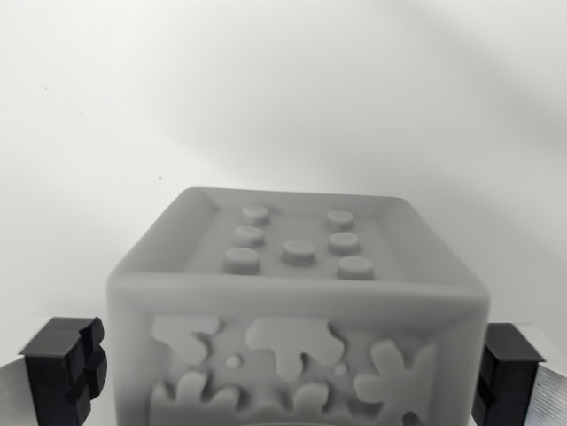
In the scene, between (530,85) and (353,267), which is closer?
(353,267)

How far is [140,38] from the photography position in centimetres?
9.7

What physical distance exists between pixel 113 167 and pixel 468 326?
0.269ft

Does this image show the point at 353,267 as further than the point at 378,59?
No

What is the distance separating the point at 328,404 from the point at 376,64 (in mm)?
70

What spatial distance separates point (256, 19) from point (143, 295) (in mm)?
63

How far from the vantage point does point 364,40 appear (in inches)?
3.84

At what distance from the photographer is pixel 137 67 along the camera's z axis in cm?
9.9

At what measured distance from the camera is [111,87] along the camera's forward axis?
0.100 m

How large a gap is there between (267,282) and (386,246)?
0.033 m

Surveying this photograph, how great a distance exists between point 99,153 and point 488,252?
9.6 cm

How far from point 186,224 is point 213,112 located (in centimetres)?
2.8

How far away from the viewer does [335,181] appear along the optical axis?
0.347 feet

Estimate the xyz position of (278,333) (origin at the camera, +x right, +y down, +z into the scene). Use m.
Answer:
(-0.002, 0.018, 0.066)

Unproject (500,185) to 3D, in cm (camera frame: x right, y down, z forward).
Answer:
(4.9, -0.7, 10.6)

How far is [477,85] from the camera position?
0.100m

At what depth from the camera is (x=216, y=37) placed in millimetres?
97

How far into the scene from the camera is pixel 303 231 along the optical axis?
93 millimetres

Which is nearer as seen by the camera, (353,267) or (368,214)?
(353,267)

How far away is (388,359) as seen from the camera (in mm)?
67

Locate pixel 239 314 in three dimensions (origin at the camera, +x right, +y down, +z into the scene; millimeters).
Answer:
(-8, 15, 66)
